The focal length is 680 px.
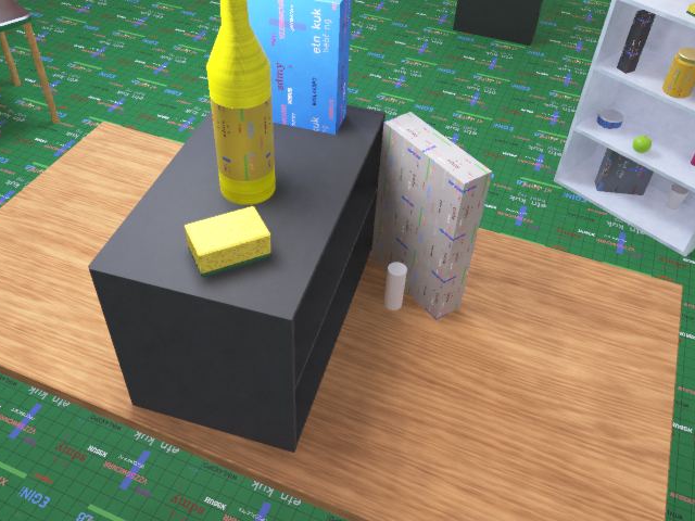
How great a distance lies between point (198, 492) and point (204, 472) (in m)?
0.05

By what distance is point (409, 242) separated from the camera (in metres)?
1.15

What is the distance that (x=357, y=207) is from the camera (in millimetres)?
1145

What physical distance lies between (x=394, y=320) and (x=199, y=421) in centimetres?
37.0

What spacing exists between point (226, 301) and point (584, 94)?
1.94 meters

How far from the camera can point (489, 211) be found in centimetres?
249.8

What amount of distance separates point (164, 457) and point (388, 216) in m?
0.98

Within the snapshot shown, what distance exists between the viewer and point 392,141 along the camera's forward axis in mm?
1075

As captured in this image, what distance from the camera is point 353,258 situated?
1264 millimetres

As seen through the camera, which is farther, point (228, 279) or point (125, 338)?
point (125, 338)

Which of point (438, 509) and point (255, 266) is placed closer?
point (255, 266)

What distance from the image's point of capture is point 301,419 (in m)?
1.02

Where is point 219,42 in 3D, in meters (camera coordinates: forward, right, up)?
(0.778, -0.146, 0.250)

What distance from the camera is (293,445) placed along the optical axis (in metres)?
0.97

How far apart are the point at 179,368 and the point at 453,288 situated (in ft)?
1.55

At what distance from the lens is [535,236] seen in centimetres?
241.2

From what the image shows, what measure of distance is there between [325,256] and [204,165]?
0.23 meters

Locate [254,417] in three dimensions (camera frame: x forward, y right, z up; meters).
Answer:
(0.950, -0.130, -0.219)

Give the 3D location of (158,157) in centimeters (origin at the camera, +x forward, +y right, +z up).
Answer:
(147.2, -41.2, 22.3)

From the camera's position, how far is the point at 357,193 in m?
1.17

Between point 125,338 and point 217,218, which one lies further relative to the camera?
point 125,338
